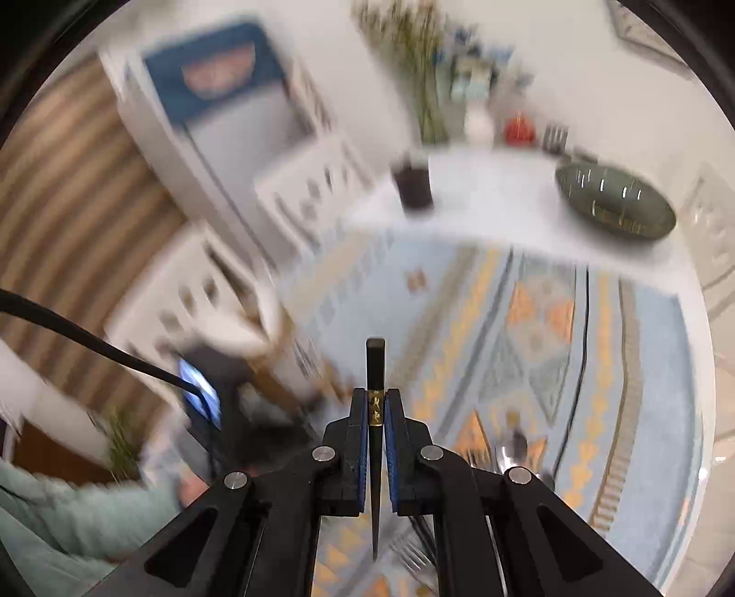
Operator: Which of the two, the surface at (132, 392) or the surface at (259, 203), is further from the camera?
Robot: surface at (132, 392)
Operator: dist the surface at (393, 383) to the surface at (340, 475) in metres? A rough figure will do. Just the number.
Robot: 0.25
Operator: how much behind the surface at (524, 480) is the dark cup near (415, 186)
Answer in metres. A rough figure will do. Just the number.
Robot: 0.41
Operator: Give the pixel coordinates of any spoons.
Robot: (510, 453)
